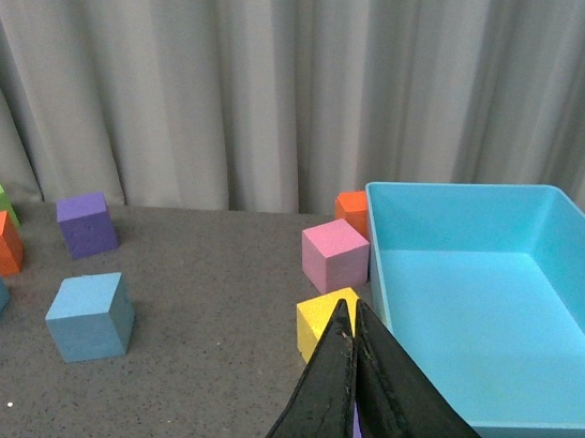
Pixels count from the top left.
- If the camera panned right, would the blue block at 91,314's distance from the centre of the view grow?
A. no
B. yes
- B
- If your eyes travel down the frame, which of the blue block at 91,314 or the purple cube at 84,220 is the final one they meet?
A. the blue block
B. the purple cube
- A
